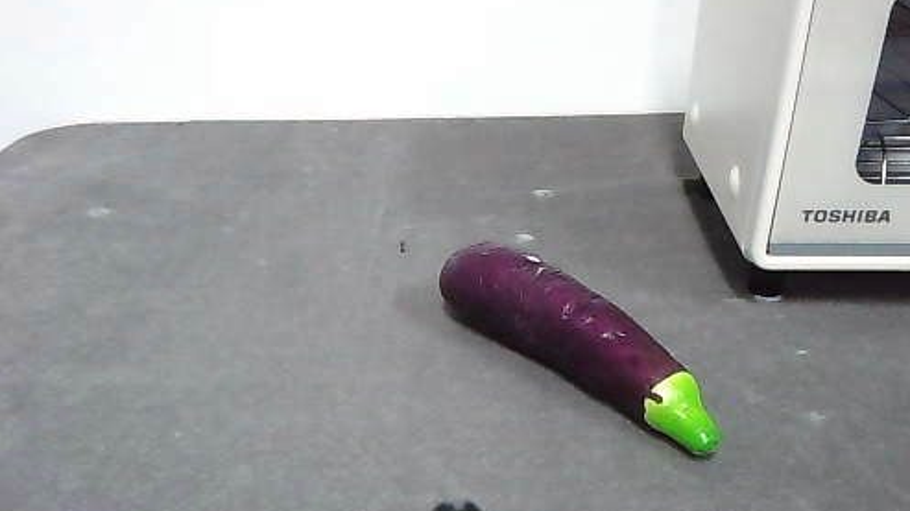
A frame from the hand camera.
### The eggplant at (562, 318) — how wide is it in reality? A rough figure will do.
around 39 mm

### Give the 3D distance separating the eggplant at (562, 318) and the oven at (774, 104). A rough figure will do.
around 141 mm

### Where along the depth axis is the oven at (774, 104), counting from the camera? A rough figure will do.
around 385 mm

